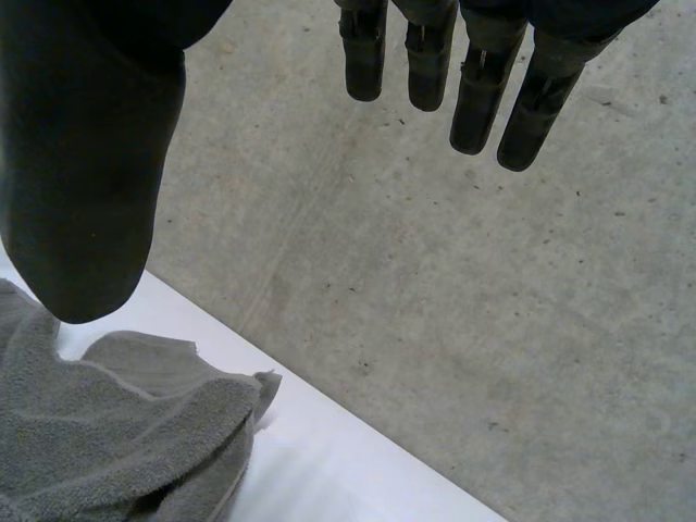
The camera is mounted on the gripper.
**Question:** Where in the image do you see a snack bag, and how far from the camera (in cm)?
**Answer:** I don't see a snack bag.

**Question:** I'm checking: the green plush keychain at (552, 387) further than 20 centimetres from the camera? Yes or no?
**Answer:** I can't spot any green plush keychain.

**Question:** What's the distance from my viewpoint to the spot at pixel (352, 326)?
**Answer:** It's roughly 66.4 centimetres from the lens.

